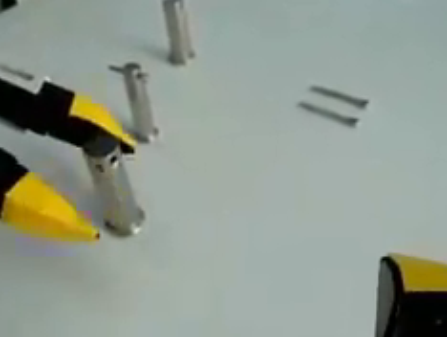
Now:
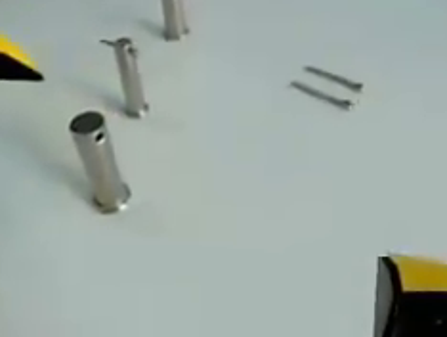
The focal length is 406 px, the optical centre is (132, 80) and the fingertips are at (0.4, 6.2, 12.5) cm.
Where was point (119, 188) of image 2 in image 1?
[133, 212]
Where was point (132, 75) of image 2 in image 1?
[142, 100]
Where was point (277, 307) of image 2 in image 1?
[289, 320]
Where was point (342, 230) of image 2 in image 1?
[350, 242]
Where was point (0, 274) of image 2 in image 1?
[14, 298]
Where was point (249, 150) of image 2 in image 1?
[258, 169]
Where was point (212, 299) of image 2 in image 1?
[228, 317]
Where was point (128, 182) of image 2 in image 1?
[142, 206]
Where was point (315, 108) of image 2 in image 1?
[321, 125]
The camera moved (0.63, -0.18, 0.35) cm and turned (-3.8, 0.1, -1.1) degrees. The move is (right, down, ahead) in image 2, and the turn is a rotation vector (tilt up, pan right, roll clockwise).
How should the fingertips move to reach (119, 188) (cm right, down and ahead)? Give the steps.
Same point in image 1: (133, 212)
Lens distortion: too large to triangulate
Depth ≈ 23.7 cm
Right of the camera ≈ -0.8 cm
Down from the camera ≈ 6.5 cm
From the fingertips = (right, down, depth) − fingertips = (-0.8, 6.5, 23.7) − (0.4, 6.2, 12.5) = (-1.2, 0.3, 11.2) cm
Is that point where the fingertips would close? no
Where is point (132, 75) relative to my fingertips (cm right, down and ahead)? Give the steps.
Same point in image 1: (142, 100)
Lens distortion: small
With the camera's turn undone = (142, 100) rotated by (3.8, -0.1, 1.1) degrees = (141, 73)
Parallax in x = 141 − 132 = 9 px, too small to triangulate
Depth ≈ 29.0 cm
Right of the camera = (x − centre x) × depth / focal length = (132 − 132) × 29.0 / 406 = 0.0 cm
Down from the camera = (y − centre y) × depth / focal length = (75 − 80) × 29.0 / 406 = -0.4 cm
From the fingertips = (right, down, depth) − fingertips = (0.0, -0.4, 29.0) − (0.4, 6.2, 12.5) = (-0.4, -6.6, 16.5) cm
Is that point where the fingertips would close? no
